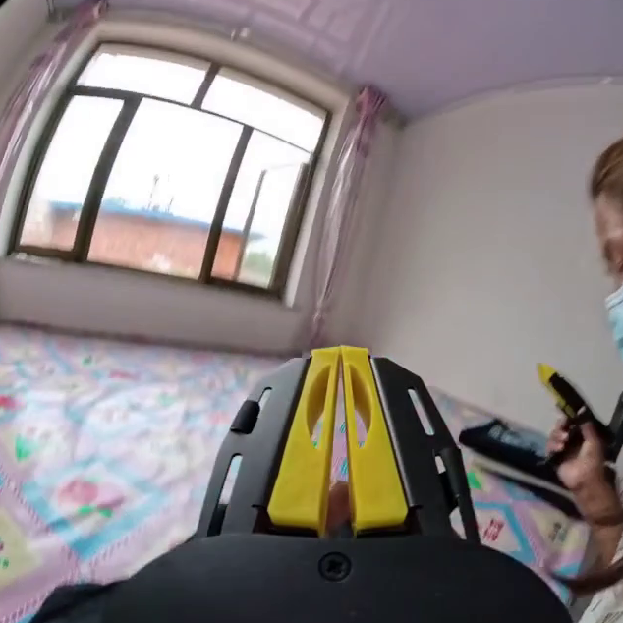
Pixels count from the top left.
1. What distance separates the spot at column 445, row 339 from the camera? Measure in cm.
169.3 cm
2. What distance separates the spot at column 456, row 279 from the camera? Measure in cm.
168.4 cm
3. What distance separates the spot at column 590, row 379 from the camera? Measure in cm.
88.6 cm
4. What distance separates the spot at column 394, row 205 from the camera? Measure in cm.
222.4 cm
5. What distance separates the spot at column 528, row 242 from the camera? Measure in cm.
130.2 cm
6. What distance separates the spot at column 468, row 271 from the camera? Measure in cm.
162.1 cm
